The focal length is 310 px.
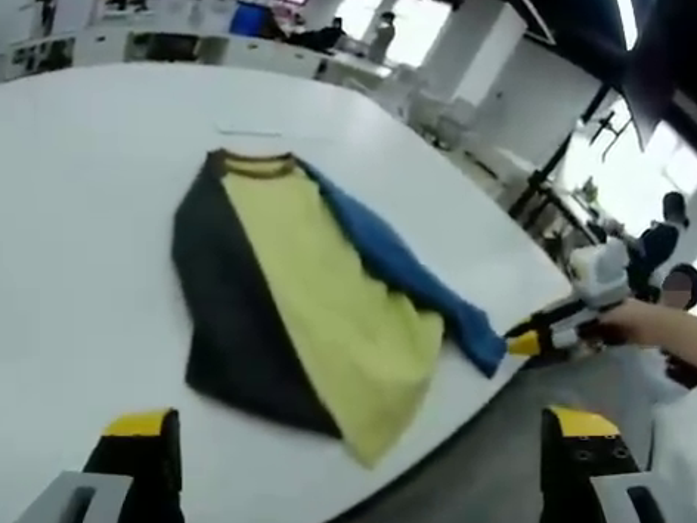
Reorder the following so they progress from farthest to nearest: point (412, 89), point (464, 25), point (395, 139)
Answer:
1. point (464, 25)
2. point (412, 89)
3. point (395, 139)

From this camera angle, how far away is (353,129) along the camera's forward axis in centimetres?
79.2

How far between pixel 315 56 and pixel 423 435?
8.904ft

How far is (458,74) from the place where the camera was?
356.9 centimetres

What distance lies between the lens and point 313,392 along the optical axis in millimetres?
224

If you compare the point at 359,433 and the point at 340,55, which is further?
the point at 340,55

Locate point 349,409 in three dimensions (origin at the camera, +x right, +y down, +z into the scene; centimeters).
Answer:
(0.0, 11.6, 22.6)

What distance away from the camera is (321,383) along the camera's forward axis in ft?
0.759

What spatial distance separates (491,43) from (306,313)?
467.4cm

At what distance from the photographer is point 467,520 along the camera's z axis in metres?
0.196

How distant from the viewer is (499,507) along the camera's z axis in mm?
208

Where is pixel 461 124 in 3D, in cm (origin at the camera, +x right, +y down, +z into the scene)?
(132.2, -164.6, 331.1)

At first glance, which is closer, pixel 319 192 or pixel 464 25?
pixel 319 192

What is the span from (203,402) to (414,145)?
915 millimetres

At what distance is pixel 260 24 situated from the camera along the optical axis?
1840 mm

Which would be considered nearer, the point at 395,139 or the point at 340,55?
the point at 395,139

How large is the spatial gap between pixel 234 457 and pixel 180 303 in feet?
0.456

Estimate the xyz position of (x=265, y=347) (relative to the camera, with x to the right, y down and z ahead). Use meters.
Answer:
(-0.065, 0.066, 0.231)

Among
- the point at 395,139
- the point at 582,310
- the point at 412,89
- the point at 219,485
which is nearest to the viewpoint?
the point at 219,485

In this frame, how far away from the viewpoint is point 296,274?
1.038ft

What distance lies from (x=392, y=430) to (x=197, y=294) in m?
0.201

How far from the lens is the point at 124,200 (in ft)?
0.989

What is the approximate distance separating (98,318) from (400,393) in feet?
0.885
